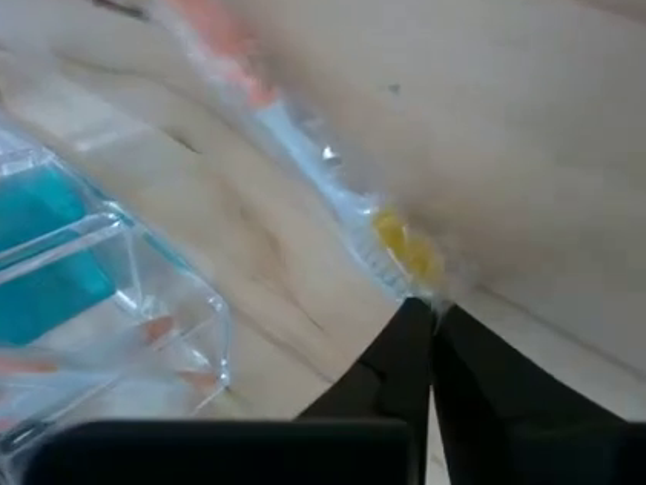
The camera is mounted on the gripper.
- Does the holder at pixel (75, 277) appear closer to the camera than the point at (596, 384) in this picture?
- No.
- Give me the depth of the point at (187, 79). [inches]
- 5.9 in.
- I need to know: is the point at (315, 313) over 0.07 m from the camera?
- Yes.
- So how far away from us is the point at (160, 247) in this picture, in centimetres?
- 21.2 cm.
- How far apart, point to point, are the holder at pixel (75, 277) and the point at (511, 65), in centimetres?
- 21.9 cm.
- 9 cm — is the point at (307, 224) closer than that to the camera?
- No.
